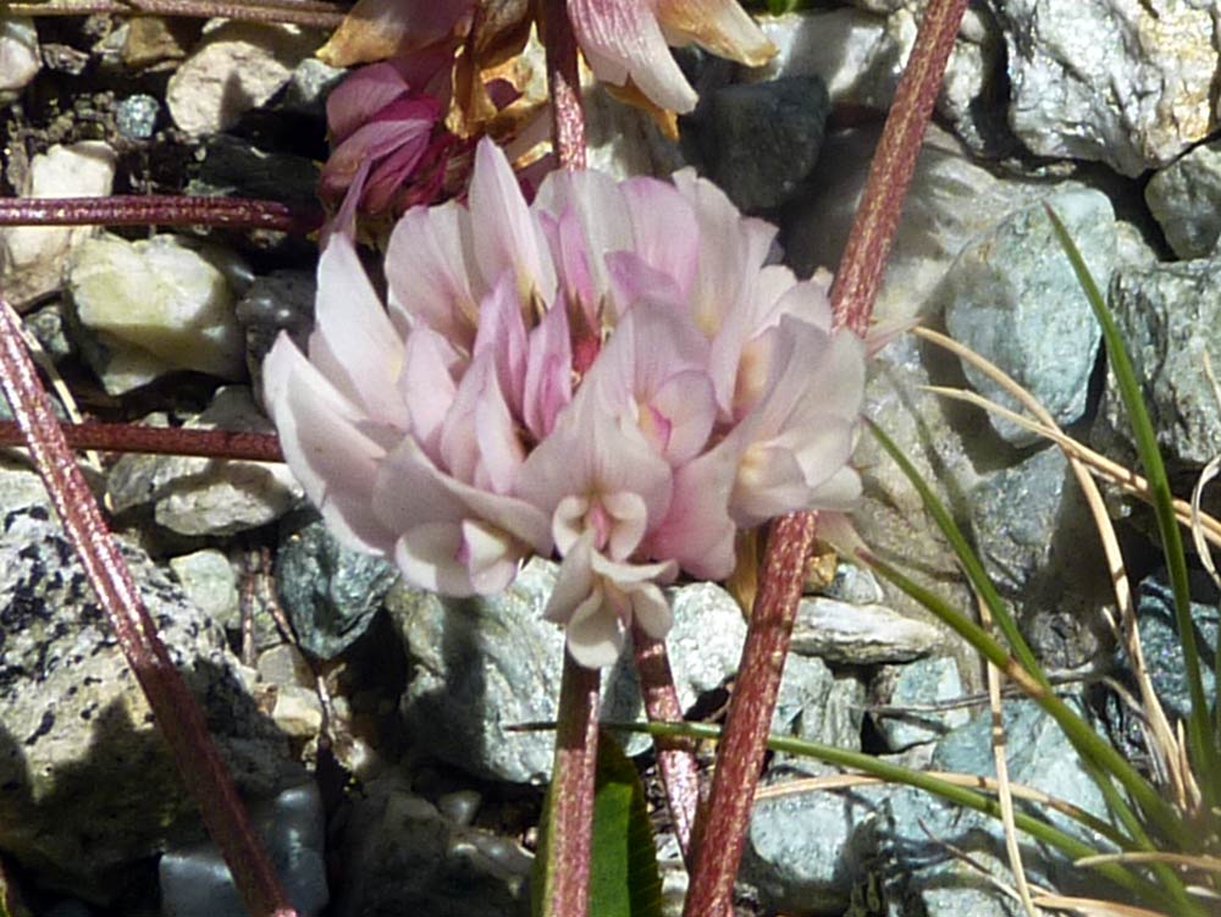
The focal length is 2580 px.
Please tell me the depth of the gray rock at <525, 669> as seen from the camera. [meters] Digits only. 0.108
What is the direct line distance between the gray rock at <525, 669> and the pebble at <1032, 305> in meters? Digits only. 0.027
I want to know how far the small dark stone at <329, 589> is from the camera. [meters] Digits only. 0.111
